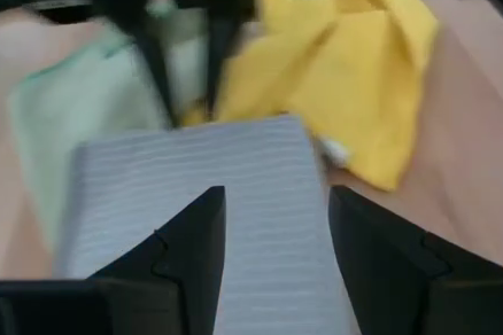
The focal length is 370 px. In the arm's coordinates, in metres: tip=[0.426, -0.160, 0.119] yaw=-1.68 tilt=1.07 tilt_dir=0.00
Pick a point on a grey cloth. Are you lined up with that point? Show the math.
Grey cloth: at (144, 171)
Spot straight below the gripper: (302, 303)
Gap right in the picture ~ -0.094 m
Gap up in the picture ~ 0.085 m
Picture right, in the arm's axes = (cos(yaw), sin(yaw)) = (cos(-1.68), sin(-1.68)) = (-0.109, -0.994)
Picture up, in the arm's axes = (-sin(yaw), cos(yaw)) = (0.994, -0.109)
Move = gap right * picture right + gap up * picture up = -0.094 * (-0.109, -0.994) + 0.085 * (0.994, -0.109) = (0.095, 0.084) m
Goal = tip + move = (0.426, -0.160) + (0.095, 0.084) = (0.521, -0.076) m
Distance to move = sqrt(0.095**2 + 0.084**2) = 0.127 m
Lined up (within 0.02 m)? 0.127 >= 0.02, so no
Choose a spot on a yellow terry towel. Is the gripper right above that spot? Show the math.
Yellow terry towel: at (332, 68)
Spot straight below the gripper: (302, 303)
Gap right in the picture ~ 0.037 m
Gap up in the picture ~ 0.156 m
Picture right, in the arm's axes = (cos(yaw), sin(yaw)) = (cos(-1.68), sin(-1.68)) = (-0.109, -0.994)
Picture up, in the arm's axes = (-sin(yaw), cos(yaw)) = (0.994, -0.109)
Move = gap right * picture right + gap up * picture up = 0.037 * (-0.109, -0.994) + 0.156 * (0.994, -0.109) = (0.151, -0.054) m
Goal = tip + move = (0.426, -0.160) + (0.151, -0.054) = (0.577, -0.214) m
Distance to move = sqrt(0.151**2 + (-0.054)**2) = 0.160 m
Lined up (within 0.02 m)? 0.160 >= 0.02, so no
